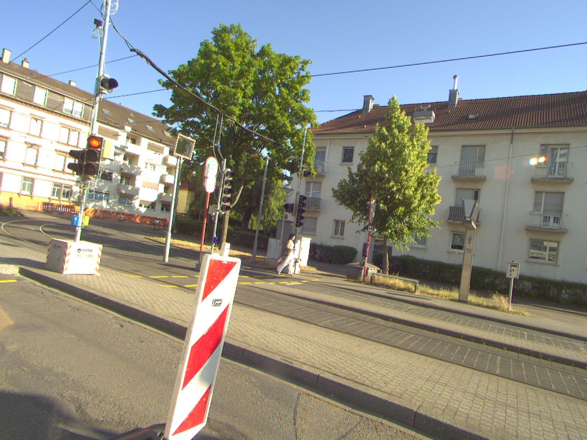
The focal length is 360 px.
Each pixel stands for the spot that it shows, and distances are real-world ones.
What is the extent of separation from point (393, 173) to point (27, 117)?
44.9 metres

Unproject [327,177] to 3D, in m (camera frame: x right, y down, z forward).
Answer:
(2.81, -3.39, 30.06)

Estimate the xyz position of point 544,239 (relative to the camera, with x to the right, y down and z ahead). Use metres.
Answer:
(15.42, 1.18, 21.71)

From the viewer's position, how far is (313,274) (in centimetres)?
1582

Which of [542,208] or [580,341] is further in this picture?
[542,208]

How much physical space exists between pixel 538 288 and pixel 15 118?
50.8m

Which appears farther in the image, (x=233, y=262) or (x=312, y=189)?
(x=312, y=189)

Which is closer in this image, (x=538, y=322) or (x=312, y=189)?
(x=538, y=322)

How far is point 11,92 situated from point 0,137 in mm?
4922

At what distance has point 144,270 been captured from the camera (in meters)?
10.5

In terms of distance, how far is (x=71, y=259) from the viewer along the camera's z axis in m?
7.38

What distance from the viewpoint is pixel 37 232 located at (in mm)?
17854

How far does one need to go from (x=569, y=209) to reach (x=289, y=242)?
708 inches

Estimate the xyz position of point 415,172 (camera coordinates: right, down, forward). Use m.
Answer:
(4.58, -1.71, 13.48)

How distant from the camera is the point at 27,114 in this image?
41.8 m

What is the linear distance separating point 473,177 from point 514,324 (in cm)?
1565

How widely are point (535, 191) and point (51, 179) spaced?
161 ft

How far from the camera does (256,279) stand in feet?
41.0

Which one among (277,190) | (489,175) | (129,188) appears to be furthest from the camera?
(129,188)

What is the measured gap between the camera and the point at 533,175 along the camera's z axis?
22322 millimetres

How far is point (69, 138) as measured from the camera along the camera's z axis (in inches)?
1790

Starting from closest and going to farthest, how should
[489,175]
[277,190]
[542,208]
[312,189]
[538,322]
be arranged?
1. [538,322]
2. [542,208]
3. [489,175]
4. [312,189]
5. [277,190]

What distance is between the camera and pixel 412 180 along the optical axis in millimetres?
14279
